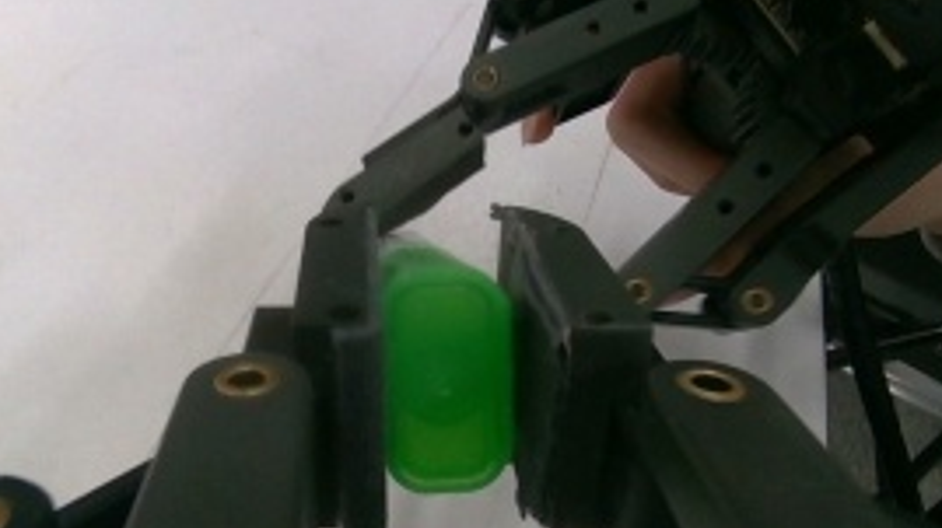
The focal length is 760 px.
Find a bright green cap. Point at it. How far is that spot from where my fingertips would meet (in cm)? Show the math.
Where the fingertips would meet: at (418, 310), depth ≈ 10.8 cm
Bright green cap: at (449, 319), depth ≈ 9.8 cm
Ahead = object depth − fingertip depth = 9.8 − 10.8 = -1.0 cm
Right of the fingertips ≈ 0.4 cm
Down from the fingertips ≈ 0.2 cm
Distance = √(ahead² + right² + down²) = √((-1.0)² + 0.4² + 0.2²) = 1.1 cm
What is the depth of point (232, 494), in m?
0.06
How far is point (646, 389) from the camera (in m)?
0.08
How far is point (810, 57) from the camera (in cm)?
14.6
